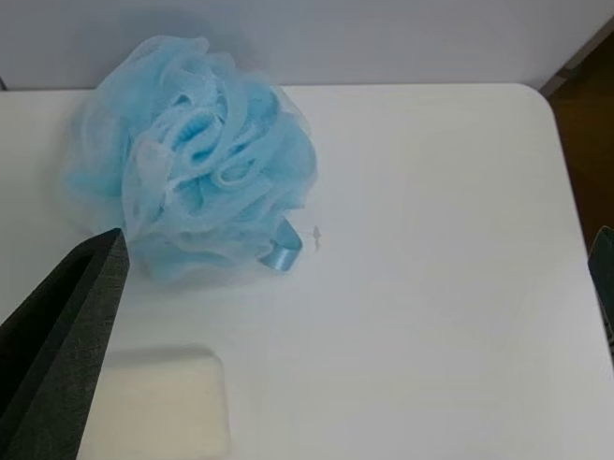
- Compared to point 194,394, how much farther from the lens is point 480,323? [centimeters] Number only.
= 7.3
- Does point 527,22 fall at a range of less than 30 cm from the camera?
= nope
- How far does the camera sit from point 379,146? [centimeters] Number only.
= 46.0
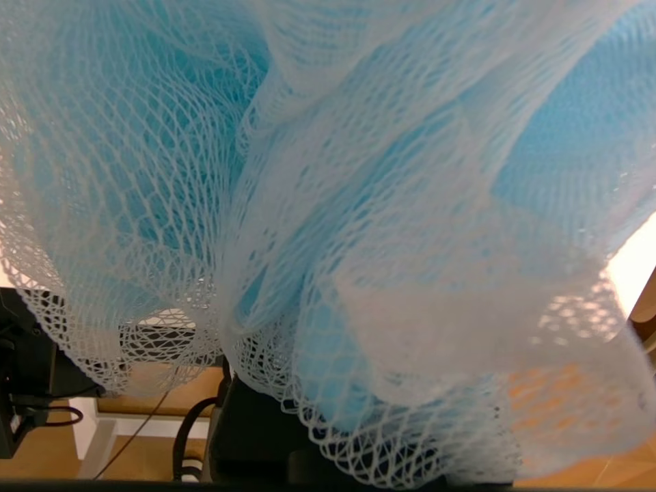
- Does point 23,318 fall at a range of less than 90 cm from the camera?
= yep
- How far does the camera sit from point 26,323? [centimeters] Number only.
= 44.2
